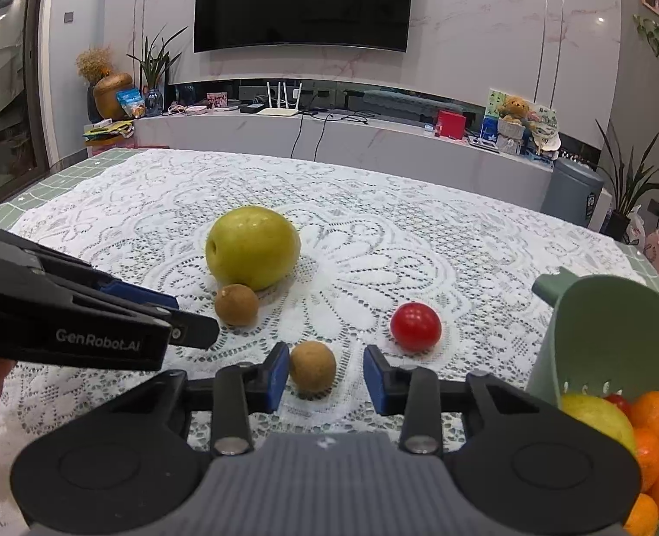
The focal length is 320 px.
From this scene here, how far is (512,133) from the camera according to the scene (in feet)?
4.219

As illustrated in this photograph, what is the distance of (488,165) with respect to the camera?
1.294 metres

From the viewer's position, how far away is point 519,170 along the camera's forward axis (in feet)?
4.105

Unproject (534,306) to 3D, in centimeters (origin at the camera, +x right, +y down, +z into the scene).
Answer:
(17.6, 3.2, 23.8)

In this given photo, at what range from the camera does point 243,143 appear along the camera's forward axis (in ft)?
5.120

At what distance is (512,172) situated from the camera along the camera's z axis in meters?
1.268

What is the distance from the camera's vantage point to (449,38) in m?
1.224

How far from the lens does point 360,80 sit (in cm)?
147.6

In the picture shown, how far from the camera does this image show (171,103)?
1801mm

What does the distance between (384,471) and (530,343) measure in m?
0.210

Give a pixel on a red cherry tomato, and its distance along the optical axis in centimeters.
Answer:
(416, 327), 18.5 centimeters

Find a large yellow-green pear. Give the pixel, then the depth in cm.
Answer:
[253,247], 19.8 cm

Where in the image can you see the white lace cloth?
(376, 243)

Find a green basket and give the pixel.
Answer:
(609, 330)

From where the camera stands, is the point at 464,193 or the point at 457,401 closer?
the point at 457,401

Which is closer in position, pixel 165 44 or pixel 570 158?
pixel 570 158

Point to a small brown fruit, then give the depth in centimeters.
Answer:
(236, 304), 19.0 centimeters

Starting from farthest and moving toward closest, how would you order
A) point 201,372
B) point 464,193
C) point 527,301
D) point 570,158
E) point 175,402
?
point 570,158 → point 464,193 → point 527,301 → point 201,372 → point 175,402

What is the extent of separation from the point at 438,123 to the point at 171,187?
4.525 feet

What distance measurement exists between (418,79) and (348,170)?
1.291 meters

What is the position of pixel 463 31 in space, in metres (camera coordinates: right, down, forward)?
(0.659, -1.167, 1.182)

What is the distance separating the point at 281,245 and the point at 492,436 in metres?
0.173
